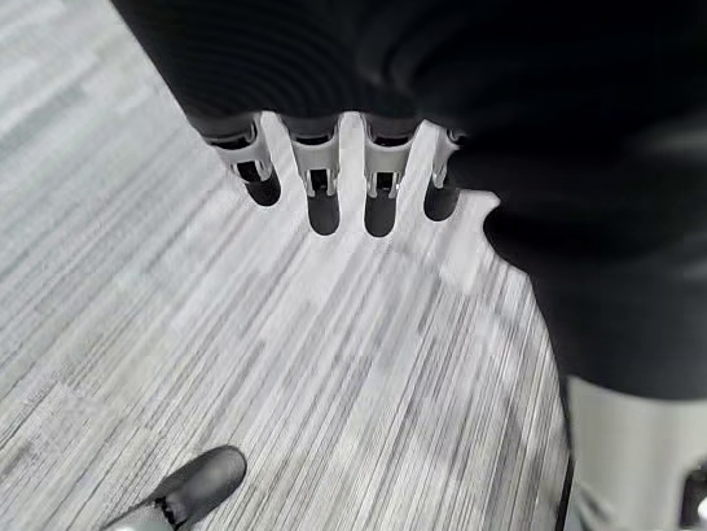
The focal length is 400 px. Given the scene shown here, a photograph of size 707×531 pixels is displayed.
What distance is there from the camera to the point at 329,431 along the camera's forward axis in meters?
0.556

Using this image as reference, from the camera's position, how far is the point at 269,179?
16.4 centimetres

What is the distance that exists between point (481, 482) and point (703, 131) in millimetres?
661

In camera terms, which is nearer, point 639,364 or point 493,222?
point 493,222

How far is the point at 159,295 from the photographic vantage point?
0.546 m

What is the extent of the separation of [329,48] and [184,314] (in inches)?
21.31

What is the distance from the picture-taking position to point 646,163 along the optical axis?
7.2cm

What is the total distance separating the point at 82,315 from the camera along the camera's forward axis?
0.507m

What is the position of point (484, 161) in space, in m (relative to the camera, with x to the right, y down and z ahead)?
(0.021, -0.016, 0.064)

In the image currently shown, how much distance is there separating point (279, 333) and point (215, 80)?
528mm

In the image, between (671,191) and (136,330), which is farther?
(136,330)

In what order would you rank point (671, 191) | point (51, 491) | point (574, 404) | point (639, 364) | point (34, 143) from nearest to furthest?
point (671, 191) → point (639, 364) → point (574, 404) → point (51, 491) → point (34, 143)

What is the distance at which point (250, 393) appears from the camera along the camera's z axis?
1.774ft

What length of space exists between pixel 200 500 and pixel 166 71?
1.667ft

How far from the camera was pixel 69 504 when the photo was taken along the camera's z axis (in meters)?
0.437

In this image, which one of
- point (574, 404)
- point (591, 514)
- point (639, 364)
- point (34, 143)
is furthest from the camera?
point (34, 143)

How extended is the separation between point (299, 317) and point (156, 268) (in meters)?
0.208

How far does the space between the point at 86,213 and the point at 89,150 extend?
98 millimetres

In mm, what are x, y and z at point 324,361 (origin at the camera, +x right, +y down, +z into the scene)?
(-43, 144, 590)

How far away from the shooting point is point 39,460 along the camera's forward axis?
1.449 feet

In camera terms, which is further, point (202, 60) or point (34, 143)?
point (34, 143)

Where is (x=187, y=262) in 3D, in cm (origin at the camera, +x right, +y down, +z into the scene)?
(-23.4, -0.3, 57.4)

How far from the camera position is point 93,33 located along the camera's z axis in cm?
64.9
